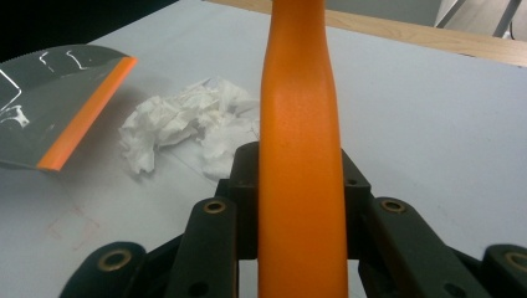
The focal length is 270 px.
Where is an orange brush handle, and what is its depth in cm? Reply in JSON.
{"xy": [302, 271], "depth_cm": 6.5}
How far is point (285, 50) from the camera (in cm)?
8.6
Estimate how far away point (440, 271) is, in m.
0.05
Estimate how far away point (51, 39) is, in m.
0.47
